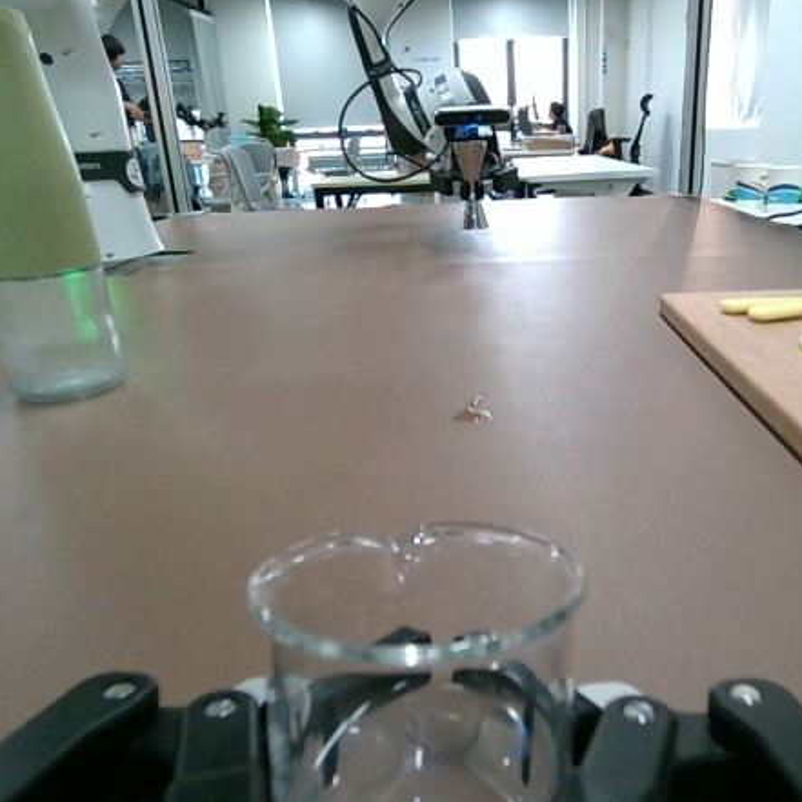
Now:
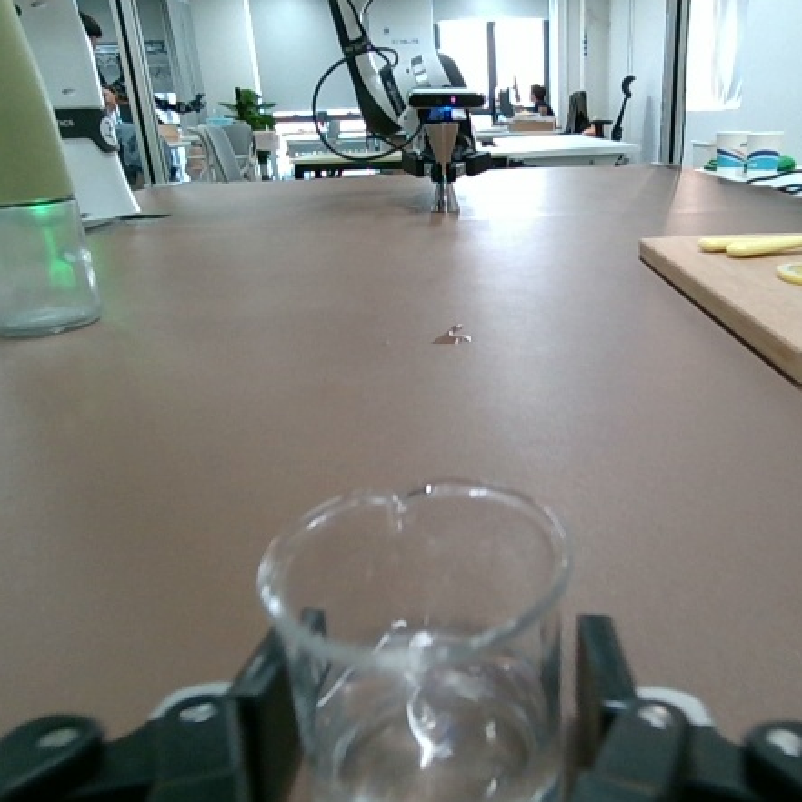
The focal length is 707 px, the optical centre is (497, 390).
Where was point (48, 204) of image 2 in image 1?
[75, 274]
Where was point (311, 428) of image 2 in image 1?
[332, 525]
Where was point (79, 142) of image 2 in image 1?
[104, 184]
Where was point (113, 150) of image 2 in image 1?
[138, 189]
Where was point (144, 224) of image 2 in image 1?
[168, 263]
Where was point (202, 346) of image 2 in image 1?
[224, 418]
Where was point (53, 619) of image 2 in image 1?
hidden
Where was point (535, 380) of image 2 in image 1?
[555, 470]
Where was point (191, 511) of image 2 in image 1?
[213, 629]
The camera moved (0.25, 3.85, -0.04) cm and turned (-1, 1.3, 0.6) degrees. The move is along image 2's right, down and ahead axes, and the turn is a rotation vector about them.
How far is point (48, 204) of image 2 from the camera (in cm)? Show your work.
Same point in image 1: (75, 274)
Lens distortion: small
Corrected for the turn = (75, 274) rotated by (1, -1.3, -0.6) degrees = (50, 264)
Shift in y = 264 - 204 = 60 px
Pixels from centre = 264 - 390 = -126 px
Depth = (focal length · move down - pixels from centre · move ahead) / shift = (707 · 3.85 - (-126) · (-0.04)) / 60 = (2721.95 - 5.04) / 60 = 2716.91 / 60 = 45.3 cm
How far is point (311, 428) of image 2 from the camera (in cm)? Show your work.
Same point in image 1: (332, 525)
Lens distortion: small
Corrected for the turn = (332, 525) rotated by (1, -1.3, -0.6) degrees = (317, 515)
Shift in y = 515 - 428 = 87 px
Pixels from centre = 515 - 390 = 125 px
Depth = (focal length · move down - pixels from centre · move ahead) / shift = (707 · 3.85 - 125 · (-0.04)) / 87 = (2721.95 - (-5)) / 87 = 2726.95 / 87 = 31.3 cm
